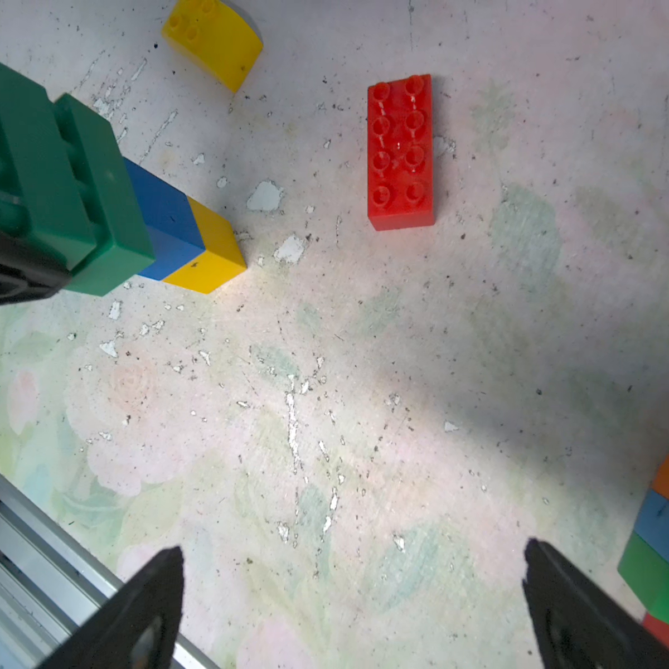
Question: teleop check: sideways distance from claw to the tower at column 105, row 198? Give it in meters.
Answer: 0.087 meters left

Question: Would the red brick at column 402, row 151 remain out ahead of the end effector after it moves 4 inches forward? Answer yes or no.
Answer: Yes

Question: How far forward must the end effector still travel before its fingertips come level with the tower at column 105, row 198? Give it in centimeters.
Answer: 8.0 centimeters

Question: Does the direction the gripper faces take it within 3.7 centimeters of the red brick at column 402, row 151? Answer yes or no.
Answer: No

